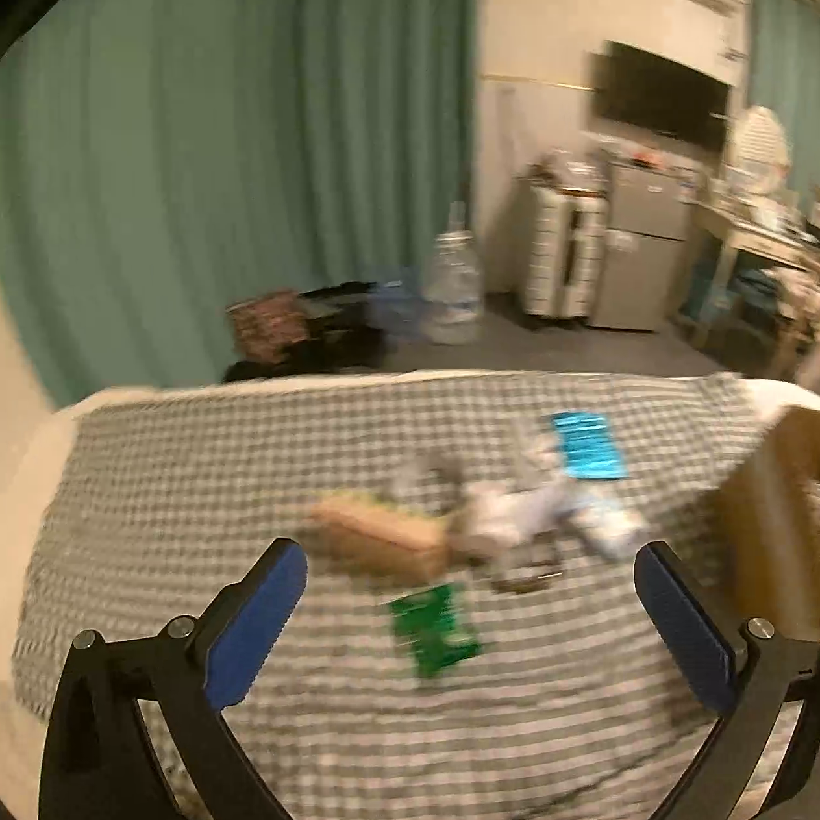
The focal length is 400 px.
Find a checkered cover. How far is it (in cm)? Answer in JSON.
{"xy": [573, 718], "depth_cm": 24.8}
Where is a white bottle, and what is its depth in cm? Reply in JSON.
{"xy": [454, 293], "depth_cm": 144.8}
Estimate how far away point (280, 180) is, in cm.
145.3
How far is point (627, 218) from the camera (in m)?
1.38
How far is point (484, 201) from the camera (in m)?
1.67
